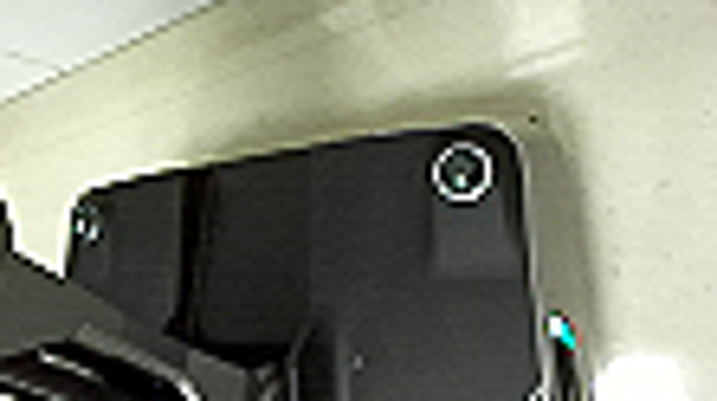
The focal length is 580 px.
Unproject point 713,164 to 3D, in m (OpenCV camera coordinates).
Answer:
(0.405, -0.042, 0.723)

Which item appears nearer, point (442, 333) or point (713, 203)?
point (442, 333)

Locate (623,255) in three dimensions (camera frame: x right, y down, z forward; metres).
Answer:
(0.316, 0.066, 0.748)

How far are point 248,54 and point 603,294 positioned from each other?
66.4 centimetres

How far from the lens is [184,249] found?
718 millimetres

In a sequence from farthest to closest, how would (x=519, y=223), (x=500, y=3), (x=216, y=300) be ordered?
(x=500, y=3), (x=216, y=300), (x=519, y=223)

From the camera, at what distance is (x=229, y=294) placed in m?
0.70

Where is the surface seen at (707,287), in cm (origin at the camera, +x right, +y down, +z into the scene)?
(39.5, 9.9, 71.9)

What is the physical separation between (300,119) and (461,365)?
1.729 feet

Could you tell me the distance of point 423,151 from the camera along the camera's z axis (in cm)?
58.8

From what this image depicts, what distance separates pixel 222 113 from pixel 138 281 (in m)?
0.39

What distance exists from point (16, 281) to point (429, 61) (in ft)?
2.17

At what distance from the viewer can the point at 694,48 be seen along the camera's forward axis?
73.2cm

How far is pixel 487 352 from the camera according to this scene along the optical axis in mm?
536

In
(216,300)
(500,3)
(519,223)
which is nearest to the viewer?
(519,223)

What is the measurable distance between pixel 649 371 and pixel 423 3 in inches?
22.22

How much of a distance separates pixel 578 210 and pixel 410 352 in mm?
331

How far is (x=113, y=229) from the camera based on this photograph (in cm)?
77.5

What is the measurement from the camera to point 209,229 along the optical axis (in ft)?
2.44

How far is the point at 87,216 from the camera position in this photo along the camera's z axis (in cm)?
78.3

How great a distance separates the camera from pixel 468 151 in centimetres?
55.8

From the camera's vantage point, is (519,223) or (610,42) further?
(610,42)
